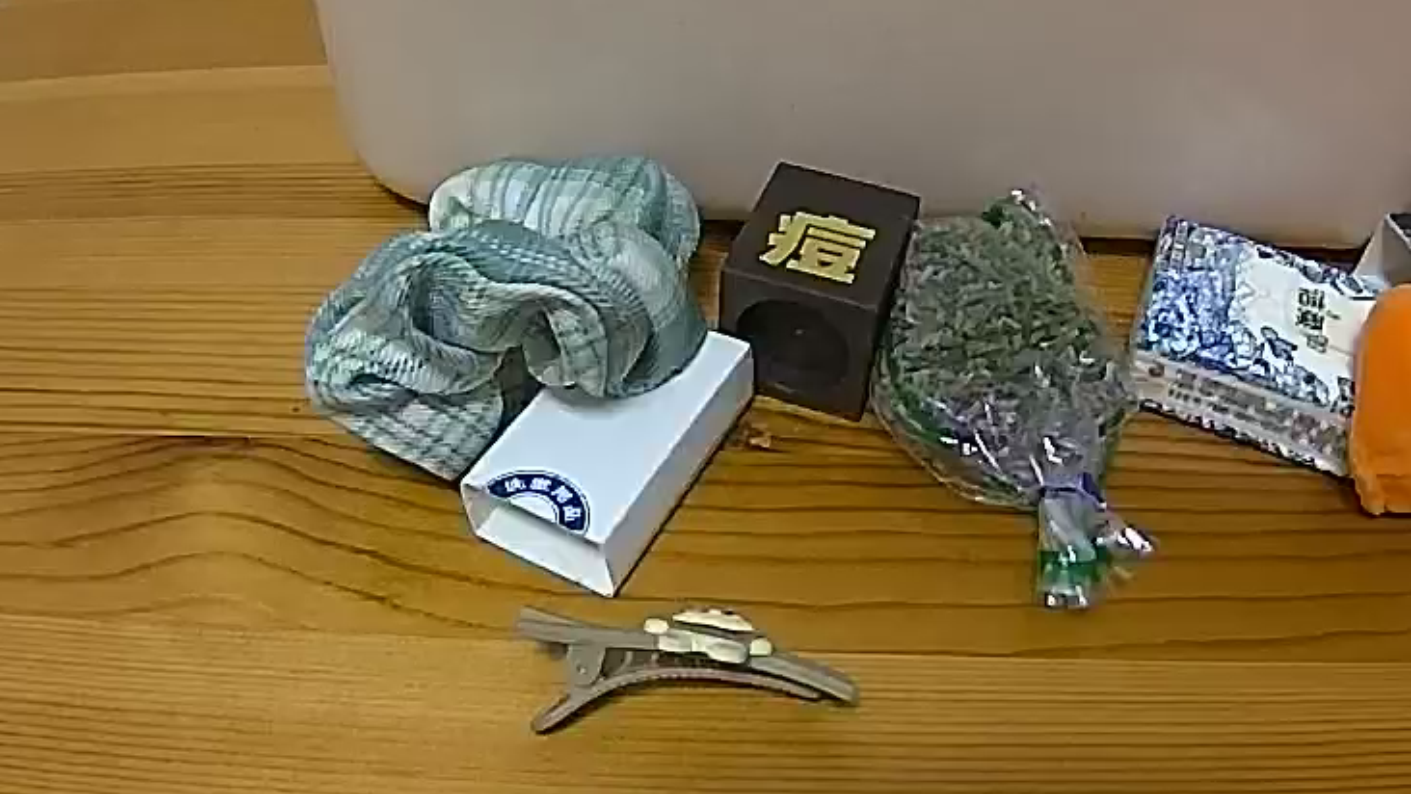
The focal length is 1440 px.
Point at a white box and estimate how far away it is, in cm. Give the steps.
Position in the image: (577, 484)
Endpoints: (542, 392), (683, 490)
Size in pixels = sqrt((683 - 542)**2 + (490 - 392)**2) = 172 px
True size ~ 3.3 cm
Depth = focal length * true size / size in pixels = 1440 * 3.3 / 172 = 27.6 cm
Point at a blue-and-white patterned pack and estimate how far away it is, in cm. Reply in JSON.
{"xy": [1240, 336], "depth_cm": 27.8}
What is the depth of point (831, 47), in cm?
28.0
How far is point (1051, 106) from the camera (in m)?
0.287
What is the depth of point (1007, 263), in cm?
27.9
